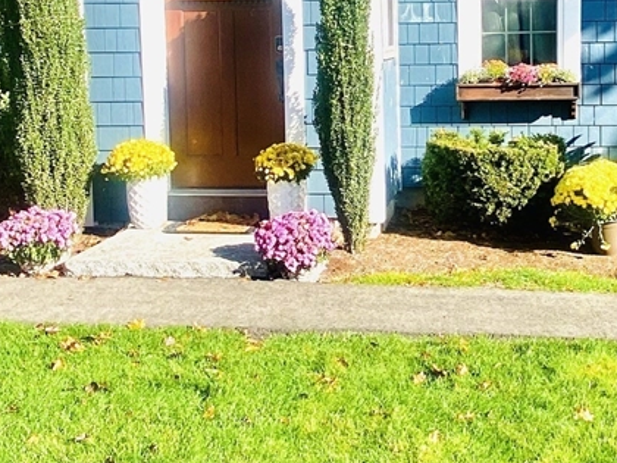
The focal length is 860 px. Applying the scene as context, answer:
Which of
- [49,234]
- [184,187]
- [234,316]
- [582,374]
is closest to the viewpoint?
[582,374]

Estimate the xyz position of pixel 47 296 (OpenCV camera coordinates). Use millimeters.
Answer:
(-1763, 414, 6434)

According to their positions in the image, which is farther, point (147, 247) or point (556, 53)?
point (556, 53)

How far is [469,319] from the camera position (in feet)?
18.2

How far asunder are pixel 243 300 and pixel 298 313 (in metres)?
0.52

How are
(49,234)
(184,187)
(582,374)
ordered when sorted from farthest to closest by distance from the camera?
1. (184,187)
2. (49,234)
3. (582,374)

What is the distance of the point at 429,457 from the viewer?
3.87 meters

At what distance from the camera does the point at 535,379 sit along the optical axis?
4.55 metres

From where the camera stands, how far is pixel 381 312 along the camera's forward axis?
18.9ft

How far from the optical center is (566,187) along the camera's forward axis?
24.0 feet

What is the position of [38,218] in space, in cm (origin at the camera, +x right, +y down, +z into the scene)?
(-200, -13, 698)

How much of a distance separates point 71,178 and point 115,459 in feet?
12.6

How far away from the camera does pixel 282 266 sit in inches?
261

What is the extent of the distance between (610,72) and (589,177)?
178 centimetres

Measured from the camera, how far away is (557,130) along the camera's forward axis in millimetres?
8637

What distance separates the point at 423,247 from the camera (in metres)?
7.64

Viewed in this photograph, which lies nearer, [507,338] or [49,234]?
[507,338]

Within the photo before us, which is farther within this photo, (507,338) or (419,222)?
(419,222)

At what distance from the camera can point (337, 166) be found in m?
7.07

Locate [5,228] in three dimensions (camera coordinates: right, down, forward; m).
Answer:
(-2.26, -0.06, 7.03)

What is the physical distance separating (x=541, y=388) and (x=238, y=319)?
2.10m

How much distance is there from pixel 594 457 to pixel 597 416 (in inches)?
15.5

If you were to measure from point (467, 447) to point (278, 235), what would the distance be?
297cm
